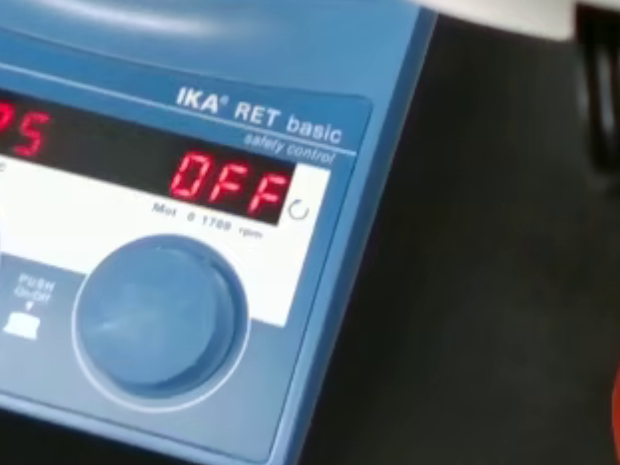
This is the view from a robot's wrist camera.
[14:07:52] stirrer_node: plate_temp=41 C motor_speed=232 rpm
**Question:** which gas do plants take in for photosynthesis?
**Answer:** carbon dioxide

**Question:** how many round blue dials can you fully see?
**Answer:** just one

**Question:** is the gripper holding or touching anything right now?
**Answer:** it doesn't look like it's holding or touching anything in view.

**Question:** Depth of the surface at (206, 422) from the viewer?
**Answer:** 286 millimeters

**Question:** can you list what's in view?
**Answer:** there's a blue lab device with a red digital display and a round dial, a dark surface, a whitish thing with a black part at the top right, and a bit of something red at the right edge.

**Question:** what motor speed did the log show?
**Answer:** the log showed a motor speed of 232 rpm.

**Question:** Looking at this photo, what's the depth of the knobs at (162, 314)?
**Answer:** 281 millimeters

